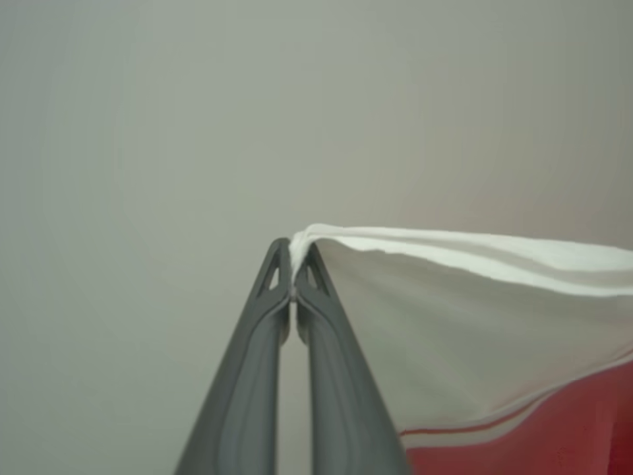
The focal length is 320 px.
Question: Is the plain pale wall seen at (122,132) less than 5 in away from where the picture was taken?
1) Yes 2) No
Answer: 2

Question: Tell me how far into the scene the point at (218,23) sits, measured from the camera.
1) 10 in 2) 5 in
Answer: 1

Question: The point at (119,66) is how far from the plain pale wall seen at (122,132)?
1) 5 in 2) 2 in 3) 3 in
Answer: 2

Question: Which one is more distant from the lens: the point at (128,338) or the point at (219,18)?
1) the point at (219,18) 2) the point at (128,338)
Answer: 2

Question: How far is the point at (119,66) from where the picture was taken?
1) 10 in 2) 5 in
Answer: 1

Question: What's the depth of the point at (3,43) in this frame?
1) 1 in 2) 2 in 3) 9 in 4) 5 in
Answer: 3

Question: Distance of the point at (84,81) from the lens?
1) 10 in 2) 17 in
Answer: 1

